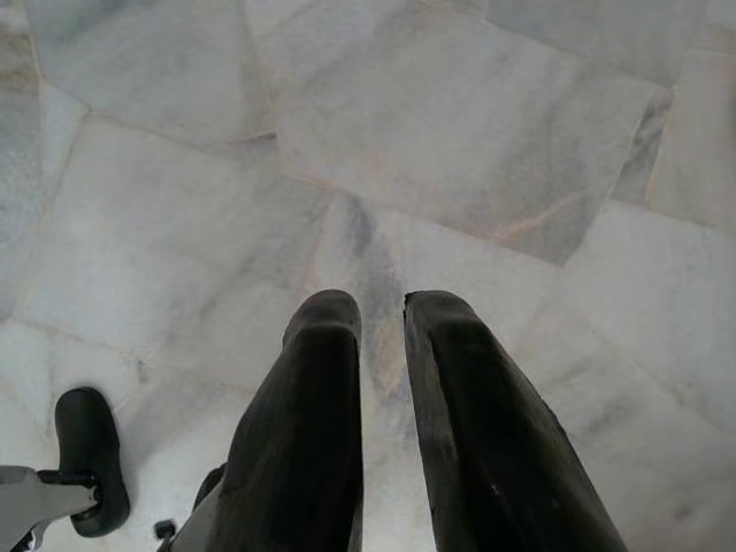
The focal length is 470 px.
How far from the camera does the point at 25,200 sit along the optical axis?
64.4cm

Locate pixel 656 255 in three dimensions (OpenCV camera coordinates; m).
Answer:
(0.433, -0.024, 0.688)

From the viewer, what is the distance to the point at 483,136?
688 mm

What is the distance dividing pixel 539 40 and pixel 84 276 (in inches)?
29.55

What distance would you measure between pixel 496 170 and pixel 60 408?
0.69 meters

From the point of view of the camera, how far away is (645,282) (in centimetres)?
68.5

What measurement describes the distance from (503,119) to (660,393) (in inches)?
18.38

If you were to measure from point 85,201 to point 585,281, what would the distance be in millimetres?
726

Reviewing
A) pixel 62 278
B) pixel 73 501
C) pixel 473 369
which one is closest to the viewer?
pixel 473 369

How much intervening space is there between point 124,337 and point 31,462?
203 millimetres

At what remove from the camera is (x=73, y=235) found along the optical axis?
0.64 m

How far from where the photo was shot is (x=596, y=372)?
67.2 cm

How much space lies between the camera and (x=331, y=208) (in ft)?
2.18

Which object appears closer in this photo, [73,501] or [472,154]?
[73,501]

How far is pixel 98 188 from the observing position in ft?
2.13

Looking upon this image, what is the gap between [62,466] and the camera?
0.60m

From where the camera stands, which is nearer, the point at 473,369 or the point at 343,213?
the point at 473,369

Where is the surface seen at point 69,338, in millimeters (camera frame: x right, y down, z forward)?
(-407, 92, 635)

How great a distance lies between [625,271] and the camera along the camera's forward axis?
68.4 cm

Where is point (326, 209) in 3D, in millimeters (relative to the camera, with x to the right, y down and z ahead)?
(-58, -88, 665)

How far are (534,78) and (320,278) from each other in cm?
44.2

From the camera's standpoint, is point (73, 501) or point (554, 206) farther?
point (554, 206)

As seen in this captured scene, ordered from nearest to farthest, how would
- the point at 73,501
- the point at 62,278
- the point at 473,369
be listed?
the point at 473,369, the point at 73,501, the point at 62,278
